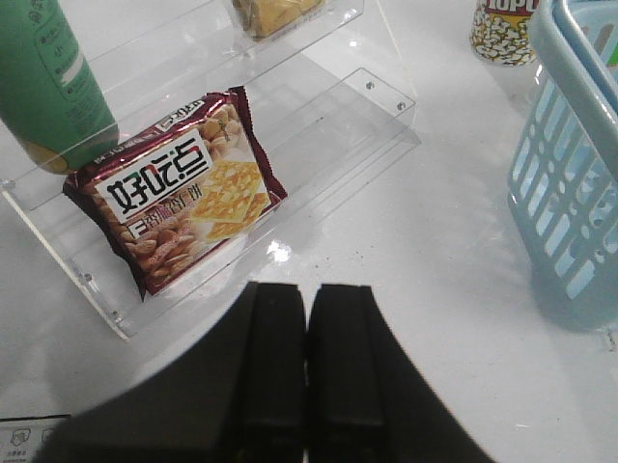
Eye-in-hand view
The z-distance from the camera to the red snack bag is 0.354m.
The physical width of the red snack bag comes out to 0.136m.
